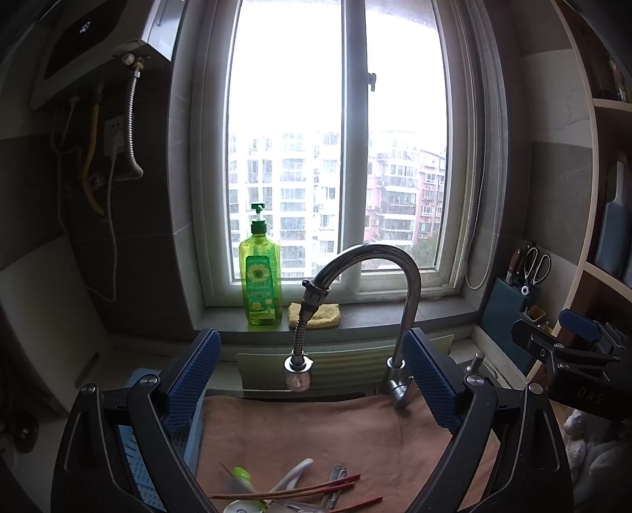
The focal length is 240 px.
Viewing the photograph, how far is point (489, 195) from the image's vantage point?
535 millimetres

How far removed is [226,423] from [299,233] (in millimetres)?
474

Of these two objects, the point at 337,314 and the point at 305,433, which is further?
the point at 337,314

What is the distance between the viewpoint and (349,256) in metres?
0.30

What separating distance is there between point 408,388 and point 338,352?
0.15m

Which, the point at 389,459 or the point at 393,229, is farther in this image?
the point at 393,229

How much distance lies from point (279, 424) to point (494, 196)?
2.463ft

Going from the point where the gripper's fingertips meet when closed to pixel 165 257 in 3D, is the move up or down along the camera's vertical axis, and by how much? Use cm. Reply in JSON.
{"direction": "up", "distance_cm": 4.6}

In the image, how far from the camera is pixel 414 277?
339 millimetres

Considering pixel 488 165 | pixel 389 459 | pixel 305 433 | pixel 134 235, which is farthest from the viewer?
pixel 488 165

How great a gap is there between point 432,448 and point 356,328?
13.18 inches

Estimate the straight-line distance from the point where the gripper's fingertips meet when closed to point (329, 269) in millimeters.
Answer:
180

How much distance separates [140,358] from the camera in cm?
49.7

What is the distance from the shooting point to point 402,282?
2.315ft

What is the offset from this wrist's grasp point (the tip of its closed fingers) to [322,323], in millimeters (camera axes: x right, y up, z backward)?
(26, -108, -425)

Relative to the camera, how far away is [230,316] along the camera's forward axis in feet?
1.93

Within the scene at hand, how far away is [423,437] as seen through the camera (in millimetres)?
314

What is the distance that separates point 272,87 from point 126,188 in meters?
0.41

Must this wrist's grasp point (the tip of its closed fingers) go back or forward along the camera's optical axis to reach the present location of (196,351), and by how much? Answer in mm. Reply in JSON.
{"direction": "back", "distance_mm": 38}

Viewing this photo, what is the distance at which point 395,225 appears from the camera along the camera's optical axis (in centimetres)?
67.2

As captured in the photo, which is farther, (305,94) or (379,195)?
(379,195)

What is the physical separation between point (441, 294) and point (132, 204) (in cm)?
87.3

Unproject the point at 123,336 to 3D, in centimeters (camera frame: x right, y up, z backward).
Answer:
(-52.0, -20.6, -50.0)

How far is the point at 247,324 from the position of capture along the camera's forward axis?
562 mm

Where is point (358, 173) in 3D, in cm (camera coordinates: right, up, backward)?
(11.4, 21.5, -55.1)

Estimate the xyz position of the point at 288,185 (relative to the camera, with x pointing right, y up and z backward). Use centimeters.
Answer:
(-5.6, 18.9, -57.5)

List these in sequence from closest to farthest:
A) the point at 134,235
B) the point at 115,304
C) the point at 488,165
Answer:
the point at 134,235 < the point at 115,304 < the point at 488,165
